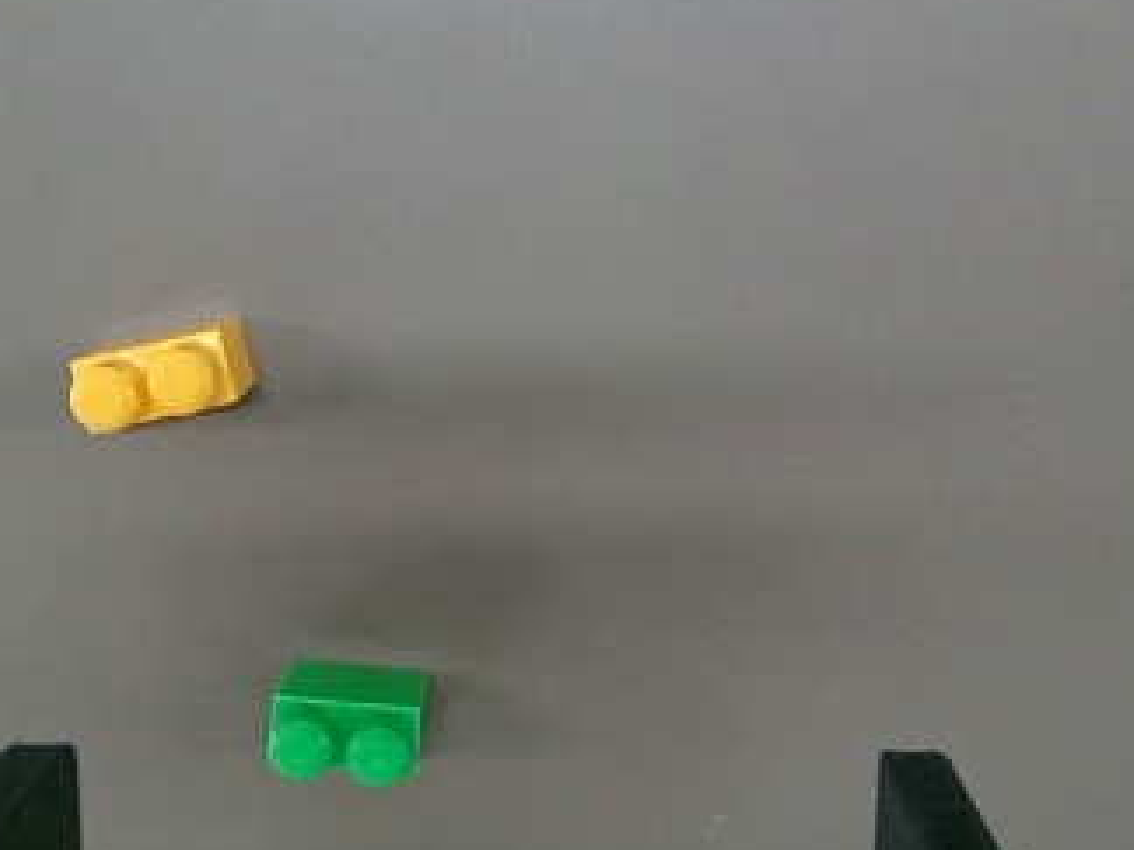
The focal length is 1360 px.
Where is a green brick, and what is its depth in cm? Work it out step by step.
Location: (355, 718)
Opposite edges: (270, 715), (420, 730)
Size in pixels = √((420 - 270)² + (730 - 715)²) = 151 px
Actual size ≈ 6.2 cm
Distance = focal length · actual size / size in pixels = 1360 · 6.2 / 151 = 55.8 cm
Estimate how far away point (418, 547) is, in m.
0.599
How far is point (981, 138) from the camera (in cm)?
57.7
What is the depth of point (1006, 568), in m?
0.606
